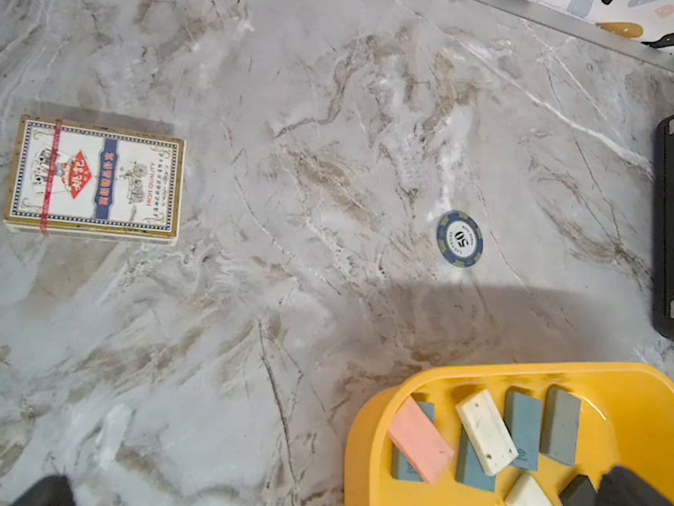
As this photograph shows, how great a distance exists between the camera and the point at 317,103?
37.4 cm

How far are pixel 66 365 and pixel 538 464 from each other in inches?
12.01

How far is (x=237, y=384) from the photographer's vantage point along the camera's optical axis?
1.044 feet

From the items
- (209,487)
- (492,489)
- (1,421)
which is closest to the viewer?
(1,421)

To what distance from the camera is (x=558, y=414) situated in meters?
0.39

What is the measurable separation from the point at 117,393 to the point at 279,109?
0.20m

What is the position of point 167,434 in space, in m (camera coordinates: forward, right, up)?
(0.299, -0.094, -0.093)

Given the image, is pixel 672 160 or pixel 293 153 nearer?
pixel 293 153

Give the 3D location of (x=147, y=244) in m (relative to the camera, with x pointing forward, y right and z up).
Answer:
(0.313, -0.113, 0.006)

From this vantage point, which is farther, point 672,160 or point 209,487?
point 672,160

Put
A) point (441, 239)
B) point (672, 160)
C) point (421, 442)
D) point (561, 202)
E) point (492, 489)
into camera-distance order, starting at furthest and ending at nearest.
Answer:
point (672, 160) > point (561, 202) > point (441, 239) > point (492, 489) > point (421, 442)

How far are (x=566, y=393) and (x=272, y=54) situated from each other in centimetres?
31.4

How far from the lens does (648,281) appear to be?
463 mm

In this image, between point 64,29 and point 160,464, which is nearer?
point 160,464

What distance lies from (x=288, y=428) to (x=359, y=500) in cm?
6.0

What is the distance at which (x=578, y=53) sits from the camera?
492 millimetres

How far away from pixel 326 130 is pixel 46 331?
21.1 cm

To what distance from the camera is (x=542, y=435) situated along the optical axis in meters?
0.39

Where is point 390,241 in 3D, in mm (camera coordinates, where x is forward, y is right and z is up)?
(375, 38, 9)

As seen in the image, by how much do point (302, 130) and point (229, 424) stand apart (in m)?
0.18

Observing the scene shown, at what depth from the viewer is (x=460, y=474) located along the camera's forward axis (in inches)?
13.85

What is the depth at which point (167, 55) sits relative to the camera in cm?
33.8

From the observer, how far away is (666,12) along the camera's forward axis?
52.3 centimetres
